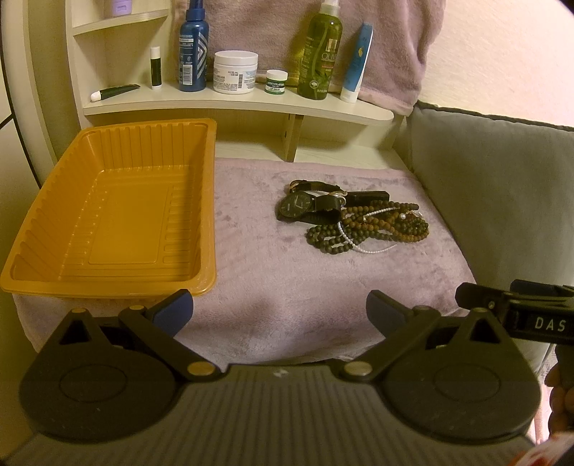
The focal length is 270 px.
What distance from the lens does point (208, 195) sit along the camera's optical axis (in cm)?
23.1

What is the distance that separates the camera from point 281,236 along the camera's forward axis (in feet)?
0.957

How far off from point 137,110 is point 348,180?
33.7 cm

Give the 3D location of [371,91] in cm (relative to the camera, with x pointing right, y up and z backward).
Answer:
(15.0, 22.6, -38.5)

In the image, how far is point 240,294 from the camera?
23.8 centimetres

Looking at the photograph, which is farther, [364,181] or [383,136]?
[383,136]

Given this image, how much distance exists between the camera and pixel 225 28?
29.4 cm

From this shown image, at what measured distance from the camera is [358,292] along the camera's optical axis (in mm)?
258

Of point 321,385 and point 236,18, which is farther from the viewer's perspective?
point 236,18

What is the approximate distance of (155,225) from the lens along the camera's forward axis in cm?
27.6

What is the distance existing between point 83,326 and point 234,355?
0.515 feet

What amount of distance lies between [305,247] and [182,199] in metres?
0.159

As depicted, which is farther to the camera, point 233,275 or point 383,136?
point 383,136

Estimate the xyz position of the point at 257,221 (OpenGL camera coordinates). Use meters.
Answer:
(-0.027, 0.006, -0.301)

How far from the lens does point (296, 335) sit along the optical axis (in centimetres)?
22.2

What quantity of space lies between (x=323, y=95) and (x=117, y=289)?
35.4 centimetres

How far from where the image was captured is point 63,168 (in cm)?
22.9
